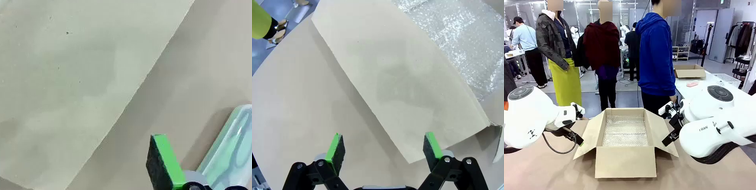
distance camera to point 145,82: 271 mm
farther of point 134,133 and point 24,112: point 134,133
point 134,133 distance from the mint green case at 240,149: 130 mm
distance camera to the mint green case at 240,149: 298 mm
point 18,174 range from camera: 172 mm
point 157,31-point 86,5 closer to camera: point 86,5
